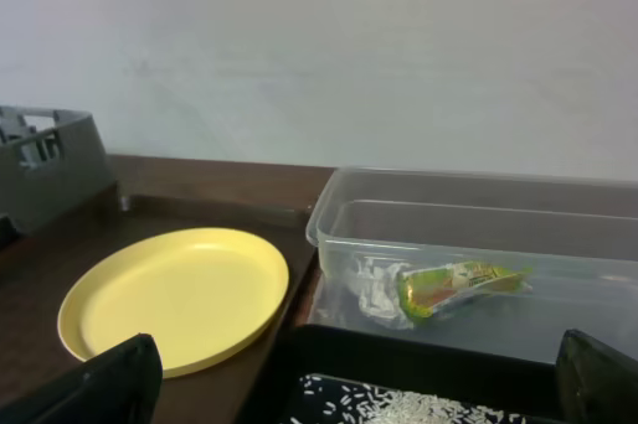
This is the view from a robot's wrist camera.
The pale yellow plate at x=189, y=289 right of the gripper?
No

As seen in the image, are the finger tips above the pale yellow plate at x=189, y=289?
No.

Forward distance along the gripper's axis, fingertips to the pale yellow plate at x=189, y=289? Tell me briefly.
23.5cm ahead.

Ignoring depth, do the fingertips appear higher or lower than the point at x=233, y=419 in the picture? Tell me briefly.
In the picture, the fingertips appear higher than the point at x=233, y=419.

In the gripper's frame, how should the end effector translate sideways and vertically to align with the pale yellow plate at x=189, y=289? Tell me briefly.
Move 14.8cm to the left and 13.8cm down.

